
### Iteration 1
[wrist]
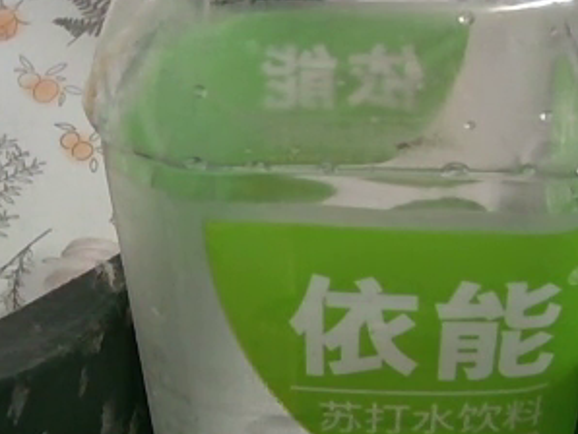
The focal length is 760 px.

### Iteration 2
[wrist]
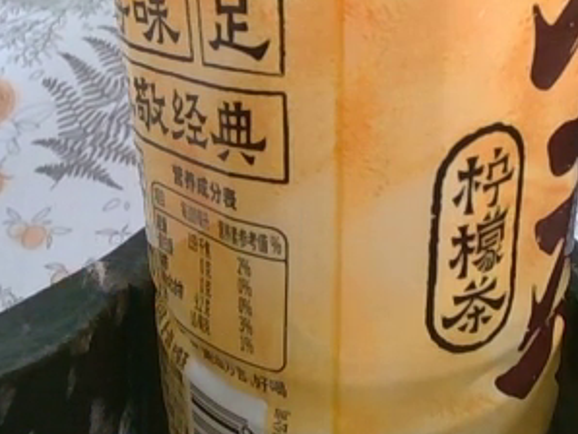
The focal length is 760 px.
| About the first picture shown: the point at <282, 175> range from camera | 2.7 inches |

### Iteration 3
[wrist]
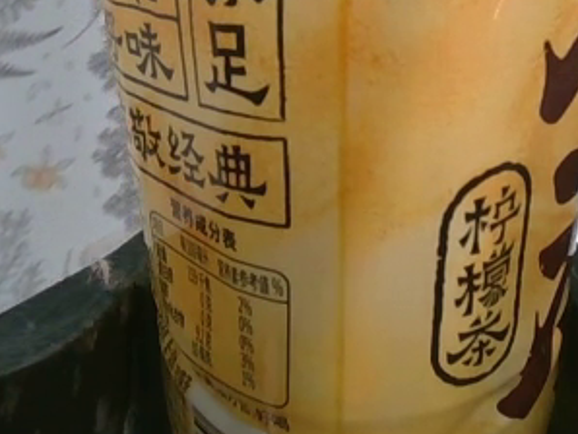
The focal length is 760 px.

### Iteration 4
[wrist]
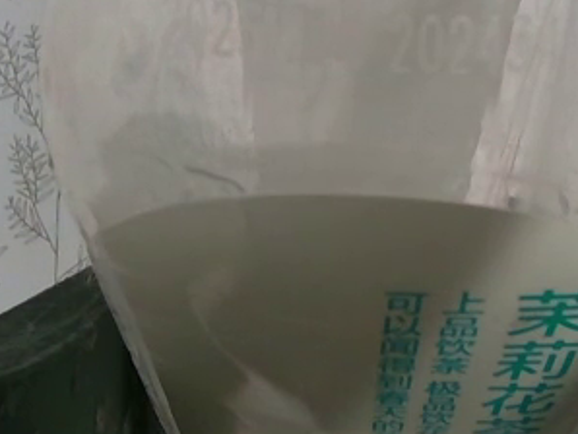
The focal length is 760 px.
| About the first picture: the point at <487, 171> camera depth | 2.6 inches |
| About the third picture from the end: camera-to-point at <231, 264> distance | 3.1 inches |
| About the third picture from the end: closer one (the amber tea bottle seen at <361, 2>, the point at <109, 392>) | the amber tea bottle seen at <361, 2> |
